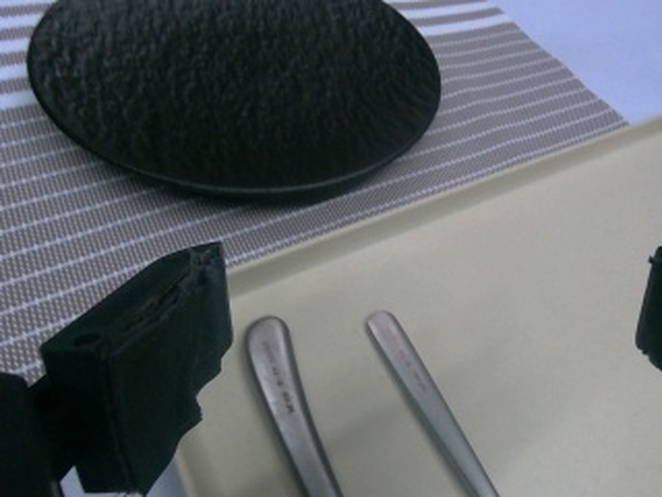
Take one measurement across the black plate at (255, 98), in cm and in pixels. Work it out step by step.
Actual size ≈ 18.9 cm
Edge pixels: (40, 99), (437, 99)
Size in the image = 437 - 40 = 397 px
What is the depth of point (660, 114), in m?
0.306
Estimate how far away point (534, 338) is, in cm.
19.9
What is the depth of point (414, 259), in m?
0.210
